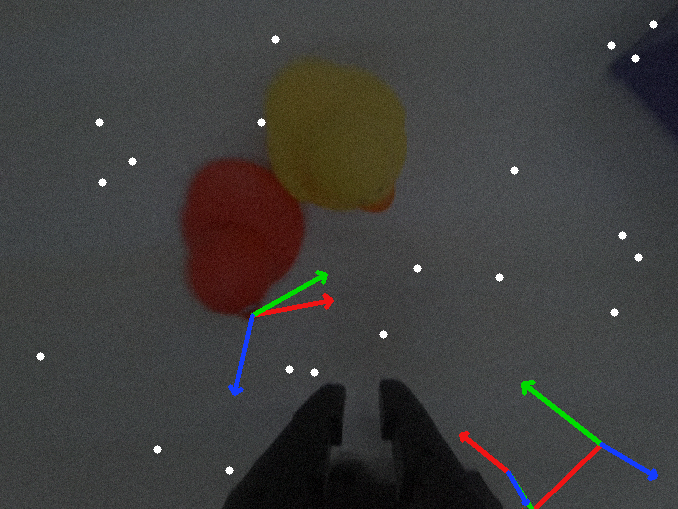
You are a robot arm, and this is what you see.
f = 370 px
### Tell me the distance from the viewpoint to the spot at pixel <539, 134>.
It's 6.9 inches away.

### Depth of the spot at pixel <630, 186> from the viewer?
About 6.7 inches.

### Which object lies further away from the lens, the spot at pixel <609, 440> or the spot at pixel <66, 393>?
The spot at pixel <66, 393> is the farther one.

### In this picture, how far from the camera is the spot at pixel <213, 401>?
About 7.6 inches from the camera.

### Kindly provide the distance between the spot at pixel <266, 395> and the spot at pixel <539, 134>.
I'd say 7.3 inches.

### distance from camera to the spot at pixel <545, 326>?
6.9 inches, roughly.

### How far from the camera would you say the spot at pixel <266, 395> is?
It's 7.5 inches away.

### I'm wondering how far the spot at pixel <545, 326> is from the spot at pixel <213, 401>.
Somewhere around 6.7 inches.

